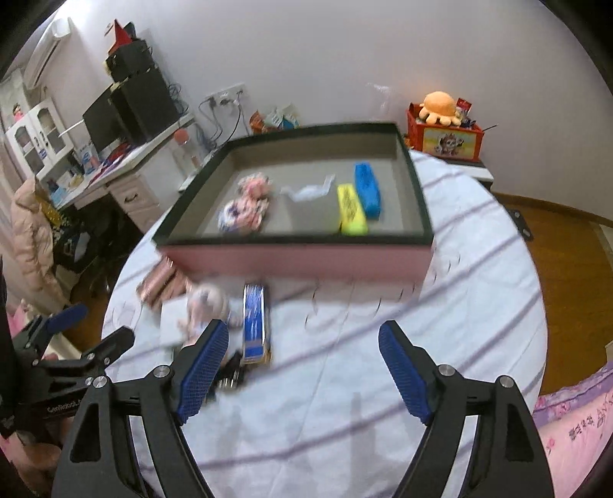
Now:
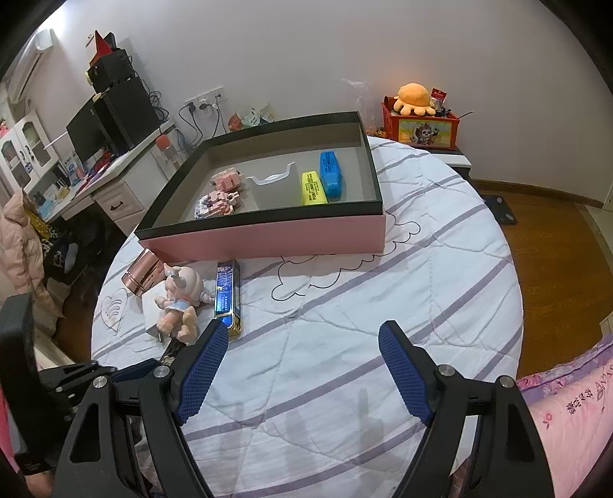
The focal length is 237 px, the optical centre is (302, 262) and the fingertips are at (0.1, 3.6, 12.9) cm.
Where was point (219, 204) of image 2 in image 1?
[246, 215]
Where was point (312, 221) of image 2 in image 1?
[353, 246]
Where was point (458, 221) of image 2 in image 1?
[495, 253]
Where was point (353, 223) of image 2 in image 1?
[397, 252]
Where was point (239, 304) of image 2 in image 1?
[270, 329]
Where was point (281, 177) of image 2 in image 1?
[318, 193]
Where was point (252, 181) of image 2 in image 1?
[286, 196]
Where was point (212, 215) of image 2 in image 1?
[239, 228]
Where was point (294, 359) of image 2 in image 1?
[328, 394]
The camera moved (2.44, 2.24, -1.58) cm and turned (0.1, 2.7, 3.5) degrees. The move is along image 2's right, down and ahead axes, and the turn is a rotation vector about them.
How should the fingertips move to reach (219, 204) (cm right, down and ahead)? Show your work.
Same point in image 1: (246, 215)
Lens distortion: too large to triangulate
Estimated depth ≈ 27.6 cm
Right of the camera ≈ -10.3 cm
Down from the camera ≈ -7.2 cm
From the fingertips = (right, down, depth) - fingertips = (-10.3, -7.2, 27.6) - (0.1, 3.6, 12.9) = (-10.4, -10.8, 14.7) cm
Between the fingers? no
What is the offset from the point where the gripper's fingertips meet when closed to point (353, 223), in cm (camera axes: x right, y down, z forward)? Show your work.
Same point in image 1: (397, 252)
Lens distortion: too large to triangulate
Estimated depth ≈ 19.3 cm
Right of the camera = (x - centre x) * depth / focal length = (353 - 302) * 19.3 / 237 = 4.2 cm
Down from the camera = (y - centre y) * depth / focal length = (223 - 262) * 19.3 / 237 = -3.2 cm
From the fingertips = (right, down, depth) - fingertips = (4.2, -3.2, 19.3) - (0.1, 3.6, 12.9) = (4.1, -6.8, 6.4) cm
Between the fingers? no
